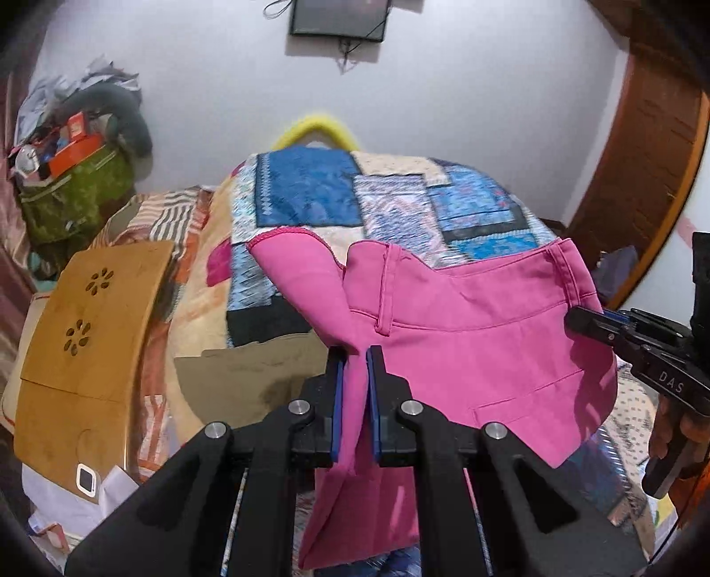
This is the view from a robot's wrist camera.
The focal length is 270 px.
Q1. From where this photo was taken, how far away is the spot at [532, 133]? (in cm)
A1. It's about 129.3 centimetres away.

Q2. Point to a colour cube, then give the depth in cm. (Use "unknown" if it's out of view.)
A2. unknown

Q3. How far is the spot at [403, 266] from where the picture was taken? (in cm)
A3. It's about 14.8 centimetres away.

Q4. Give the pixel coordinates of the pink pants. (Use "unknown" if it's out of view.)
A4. [470, 350]

